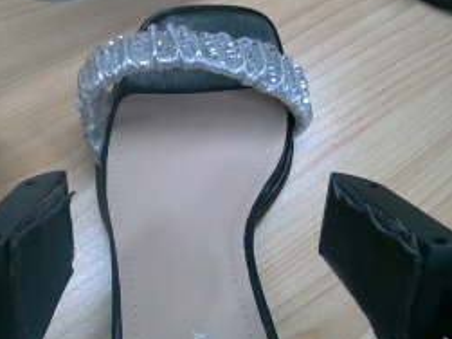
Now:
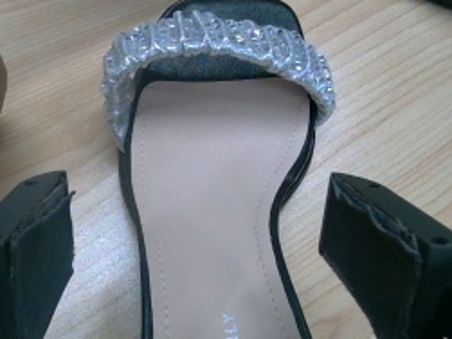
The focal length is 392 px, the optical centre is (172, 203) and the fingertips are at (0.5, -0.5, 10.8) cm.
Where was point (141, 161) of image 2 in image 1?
[117, 175]
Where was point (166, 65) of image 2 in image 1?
[143, 78]
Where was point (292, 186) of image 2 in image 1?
[270, 198]
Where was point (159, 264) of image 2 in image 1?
[131, 281]
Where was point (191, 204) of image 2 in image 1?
[166, 218]
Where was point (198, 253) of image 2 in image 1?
[171, 269]
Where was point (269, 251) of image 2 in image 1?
[242, 266]
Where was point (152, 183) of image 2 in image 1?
[127, 196]
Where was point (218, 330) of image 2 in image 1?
out of view
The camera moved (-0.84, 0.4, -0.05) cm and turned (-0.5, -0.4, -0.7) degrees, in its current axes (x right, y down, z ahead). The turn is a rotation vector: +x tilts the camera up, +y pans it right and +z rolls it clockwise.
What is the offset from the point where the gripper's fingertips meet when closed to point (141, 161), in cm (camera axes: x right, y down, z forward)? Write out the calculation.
In image 1: (117, 175)
Lens distortion: small
With the camera's turn undone = (117, 175) rotated by (0.5, 0.4, 0.7) degrees = (120, 171)
Parallax in x = 120 − 141 = -21 px
Pixels from centre = 120 − 172 = -52 px
Depth = (focal length × move right − pixels from centre × move ahead) / parallax = (392 × (-0.84) − (-52) × (-0.05)) / (-21) = (-329.28 − 2.6) / (-21) = -331.88 / (-21) = 15.8 cm
Right of the camera = (x − centre x) × depth / focal length = (141 − 172) × 15.8 / 392 = -1.2 cm
Down from the camera = (y − centre y) × depth / focal length = (161 − 203) × 15.8 / 392 = -1.7 cm
Offset = (right, down, depth) − fingertips = (-1.2, -1.7, 15.8) − (0.5, -0.5, 10.8) = (-1.7, -1.2, 5.0) cm
Would closing now pinch that exact spot? no
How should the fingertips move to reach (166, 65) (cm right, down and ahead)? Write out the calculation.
In image 1: (143, 78)
Lens distortion: small
With the camera's turn undone = (143, 78) rotated by (0.5, 0.4, 0.7) degrees = (147, 74)
Parallax in x = 147 − 166 = -19 px
Pixels from centre = 147 − 172 = -25 px
Depth = (focal length × move right − pixels from centre × move ahead) / parallax = (392 × (-0.84) − (-25) × (-0.05)) / (-19) = (-329.28 − 1.25) / (-19) = -330.53 / (-19) = 17.4 cm
Right of the camera = (x − centre x) × depth / focal length = (166 − 172) × 17.4 / 392 = -0.3 cm
Down from the camera = (y − centre y) × depth / focal length = (65 − 203) × 17.4 / 392 = -6.1 cm
Offset = (right, down, depth) − fingertips = (-0.3, -6.1, 17.4) − (0.5, -0.5, 10.8) = (-0.8, -5.6, 6.6) cm
Would closing now pinch that exact spot? no
